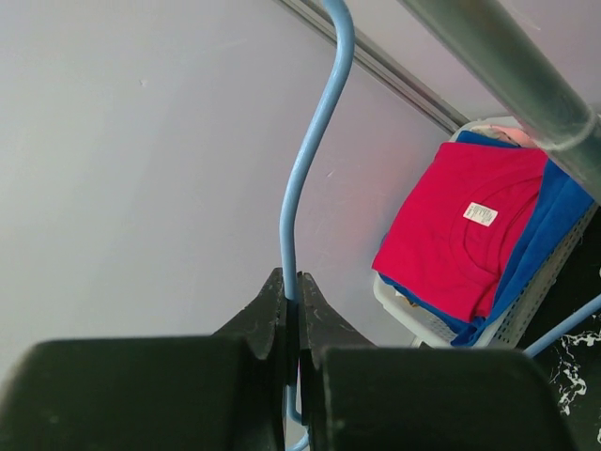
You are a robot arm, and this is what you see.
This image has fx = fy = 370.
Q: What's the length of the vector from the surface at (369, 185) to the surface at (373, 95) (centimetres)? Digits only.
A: 15.0
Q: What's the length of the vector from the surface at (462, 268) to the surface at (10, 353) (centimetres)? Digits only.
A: 62.9
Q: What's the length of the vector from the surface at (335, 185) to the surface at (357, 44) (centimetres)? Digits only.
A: 22.1
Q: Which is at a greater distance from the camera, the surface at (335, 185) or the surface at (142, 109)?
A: surface at (335, 185)
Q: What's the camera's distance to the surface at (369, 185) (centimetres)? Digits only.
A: 63.6
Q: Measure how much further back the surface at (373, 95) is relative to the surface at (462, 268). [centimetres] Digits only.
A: 11.1
